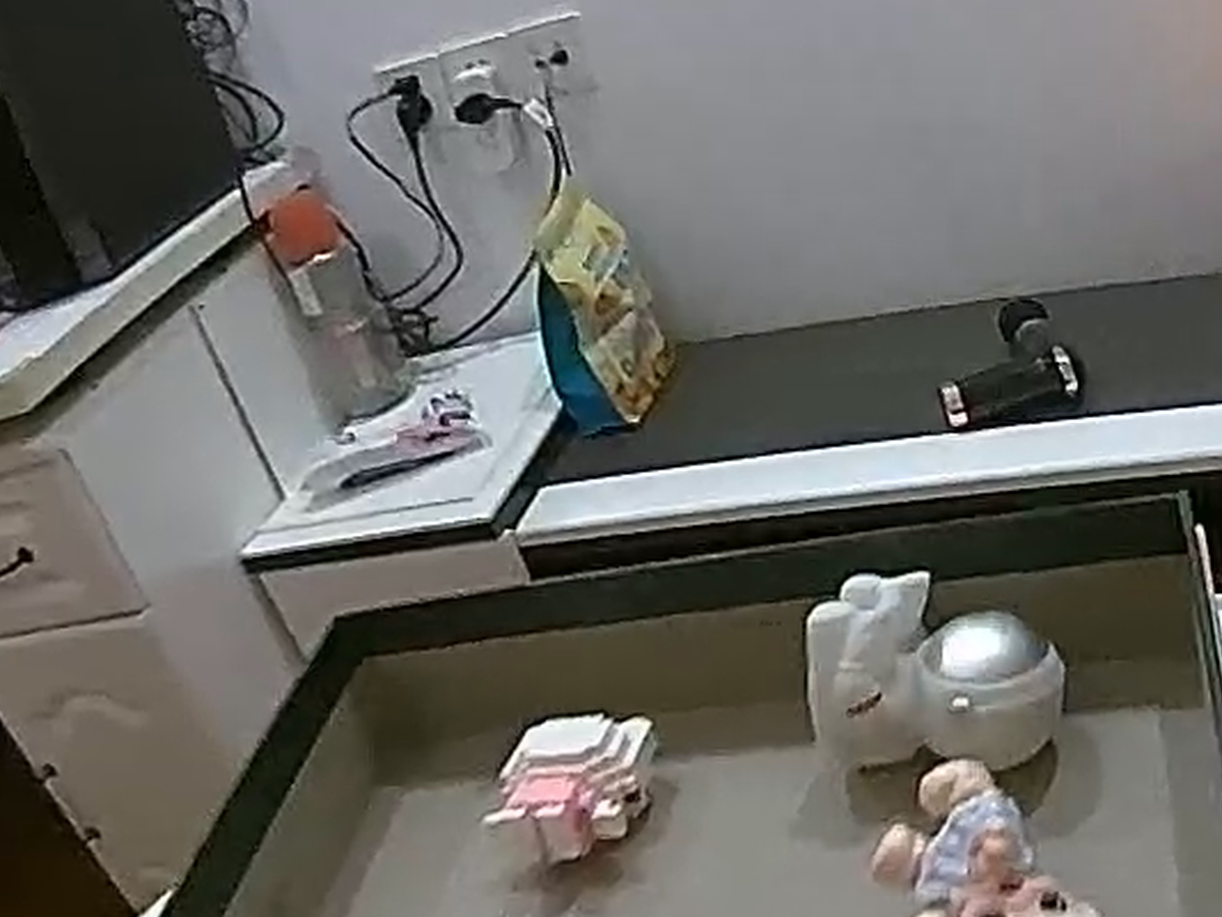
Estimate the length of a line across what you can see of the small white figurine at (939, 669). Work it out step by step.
True size ≈ 7.0 cm
Endpoints: (805, 667), (1064, 672)
Size in pixels = √((1064 - 805)² + (672 - 667)²) = 259 px
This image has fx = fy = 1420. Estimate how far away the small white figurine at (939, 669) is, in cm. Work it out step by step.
Distance from the camera = focal length × true size / size in pixels = 1420 × 7.0 / 259 = 38.4 cm
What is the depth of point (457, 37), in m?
1.35
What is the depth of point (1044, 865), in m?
0.36
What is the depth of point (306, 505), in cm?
136.9
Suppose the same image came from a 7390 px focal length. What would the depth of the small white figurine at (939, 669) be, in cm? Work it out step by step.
Distance from the camera = focal length × true size / size in pixels = 7390 × 7.0 / 259 = 199.7 cm
